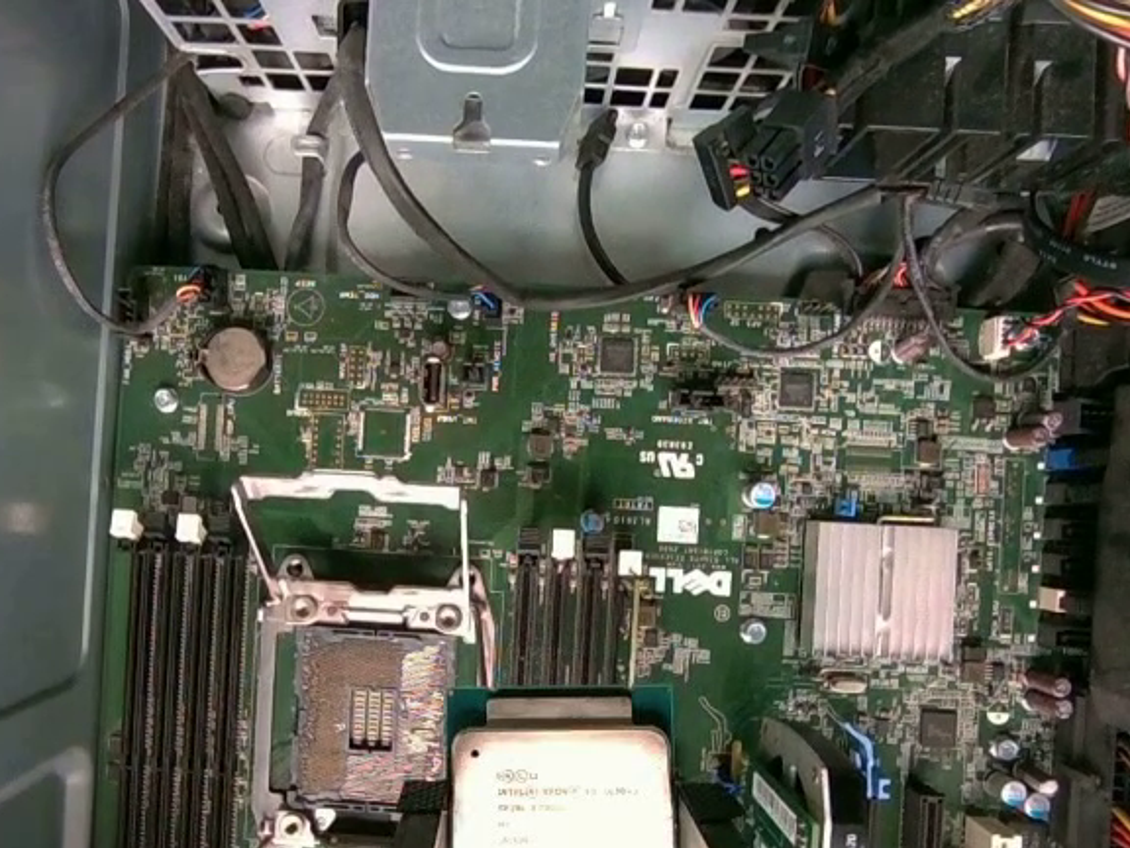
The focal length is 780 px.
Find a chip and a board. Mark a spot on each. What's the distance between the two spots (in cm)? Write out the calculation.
Chip: pixel (795, 393), depth ≈ 24.8 cm
Board: pixel (556, 421), depth ≈ 25.0 cm
Gap across the image ≈ 7.7 cm
Depth gap = 25.0 − 24.8 = 0.2 cm
Distance = √(gap across the image² + depth gap²) = √(7.7² + 0.2²) = 7.7 cm
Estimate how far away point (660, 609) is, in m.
0.25
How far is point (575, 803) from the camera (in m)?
0.14
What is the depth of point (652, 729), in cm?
14.7
